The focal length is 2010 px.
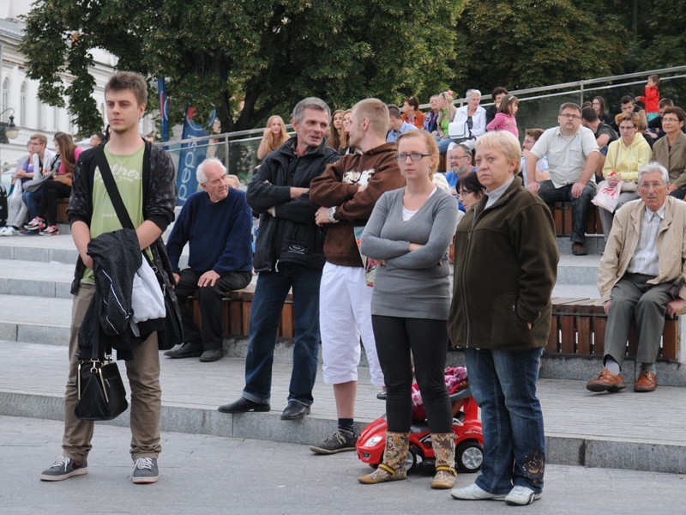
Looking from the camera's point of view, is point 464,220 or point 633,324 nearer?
point 464,220

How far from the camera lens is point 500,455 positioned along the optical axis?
10691 mm

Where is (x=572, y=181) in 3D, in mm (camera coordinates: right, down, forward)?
(2859, -946, 25106)

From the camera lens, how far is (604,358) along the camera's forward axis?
602 inches

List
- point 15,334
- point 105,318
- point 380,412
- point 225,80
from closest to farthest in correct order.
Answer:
point 105,318
point 380,412
point 15,334
point 225,80

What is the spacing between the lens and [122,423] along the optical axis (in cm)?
1482

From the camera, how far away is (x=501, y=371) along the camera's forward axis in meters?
10.5

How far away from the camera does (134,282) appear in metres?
11.2

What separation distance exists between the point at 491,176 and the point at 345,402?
2.65 meters

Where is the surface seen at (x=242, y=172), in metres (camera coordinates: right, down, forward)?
(-1.83, -1.53, 36.52)

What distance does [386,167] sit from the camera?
487 inches

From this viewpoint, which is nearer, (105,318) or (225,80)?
(105,318)

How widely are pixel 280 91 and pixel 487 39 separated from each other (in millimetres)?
17700

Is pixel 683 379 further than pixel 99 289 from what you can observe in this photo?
Yes

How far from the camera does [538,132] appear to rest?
31.8 meters

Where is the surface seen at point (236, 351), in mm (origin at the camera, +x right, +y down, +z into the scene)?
(-990, 871, 18679)

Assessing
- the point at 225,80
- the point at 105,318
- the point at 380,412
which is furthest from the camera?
the point at 225,80

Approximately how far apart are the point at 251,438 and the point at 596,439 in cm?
277

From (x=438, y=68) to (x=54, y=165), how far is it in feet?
120

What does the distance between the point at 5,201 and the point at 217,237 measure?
60.1 ft

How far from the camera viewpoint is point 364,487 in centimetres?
1122

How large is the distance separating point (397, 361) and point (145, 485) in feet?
5.18

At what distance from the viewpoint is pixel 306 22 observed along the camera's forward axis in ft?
193
